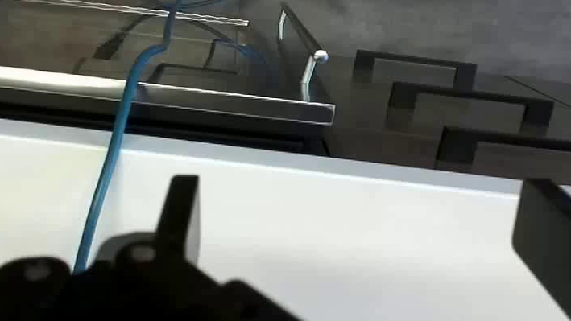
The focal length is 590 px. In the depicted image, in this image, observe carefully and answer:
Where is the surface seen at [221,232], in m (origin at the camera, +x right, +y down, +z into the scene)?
(-0.053, 0.058, 0.481)

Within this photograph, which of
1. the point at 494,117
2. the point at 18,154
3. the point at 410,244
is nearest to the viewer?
the point at 18,154

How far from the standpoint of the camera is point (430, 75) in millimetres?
1098

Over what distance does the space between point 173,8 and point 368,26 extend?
42.3 cm

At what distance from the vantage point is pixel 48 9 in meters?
1.003

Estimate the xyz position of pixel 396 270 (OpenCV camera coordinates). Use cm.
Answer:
(9.0, 9.0, 49.8)

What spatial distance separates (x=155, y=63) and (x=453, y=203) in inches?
12.45

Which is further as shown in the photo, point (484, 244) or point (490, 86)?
point (490, 86)

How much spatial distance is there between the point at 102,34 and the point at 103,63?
9.65 inches

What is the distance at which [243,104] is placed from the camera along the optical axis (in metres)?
0.498

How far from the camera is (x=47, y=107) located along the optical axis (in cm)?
49.8

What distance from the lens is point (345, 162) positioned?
0.490m

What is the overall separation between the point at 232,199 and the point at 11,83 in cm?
21.0

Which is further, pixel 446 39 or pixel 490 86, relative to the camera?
pixel 446 39

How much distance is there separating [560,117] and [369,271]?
51.9 centimetres

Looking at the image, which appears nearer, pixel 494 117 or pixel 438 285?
pixel 438 285

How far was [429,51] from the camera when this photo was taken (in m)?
1.299

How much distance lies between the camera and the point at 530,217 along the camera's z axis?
0.158 m

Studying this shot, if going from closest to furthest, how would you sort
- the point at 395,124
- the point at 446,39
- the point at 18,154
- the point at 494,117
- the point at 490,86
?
1. the point at 18,154
2. the point at 395,124
3. the point at 494,117
4. the point at 490,86
5. the point at 446,39

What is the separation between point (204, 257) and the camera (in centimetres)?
48.8

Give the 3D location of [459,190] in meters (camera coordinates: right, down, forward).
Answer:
(0.137, 0.023, 0.481)

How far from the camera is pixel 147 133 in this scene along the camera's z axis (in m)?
0.495

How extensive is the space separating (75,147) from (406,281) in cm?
29.0
